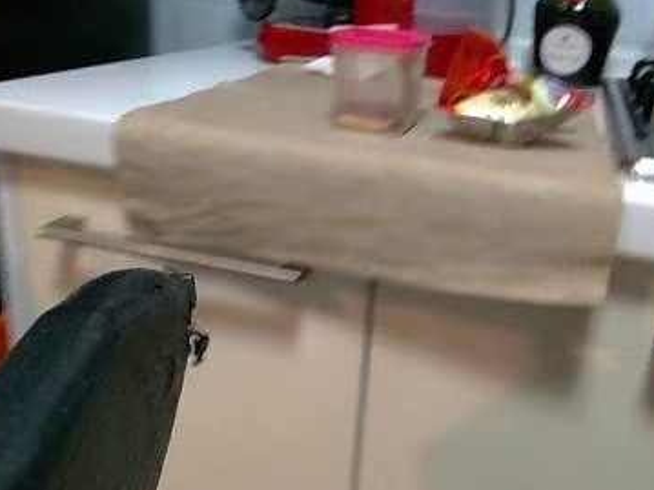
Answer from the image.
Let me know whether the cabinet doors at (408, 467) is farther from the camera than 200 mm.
yes
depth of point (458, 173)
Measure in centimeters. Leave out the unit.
43.7
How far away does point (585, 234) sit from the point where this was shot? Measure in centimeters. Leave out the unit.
41.4
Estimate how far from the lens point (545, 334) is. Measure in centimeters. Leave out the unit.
46.8
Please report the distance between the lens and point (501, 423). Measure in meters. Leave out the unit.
0.501
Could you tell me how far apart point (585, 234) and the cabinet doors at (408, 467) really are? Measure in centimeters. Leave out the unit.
22.8
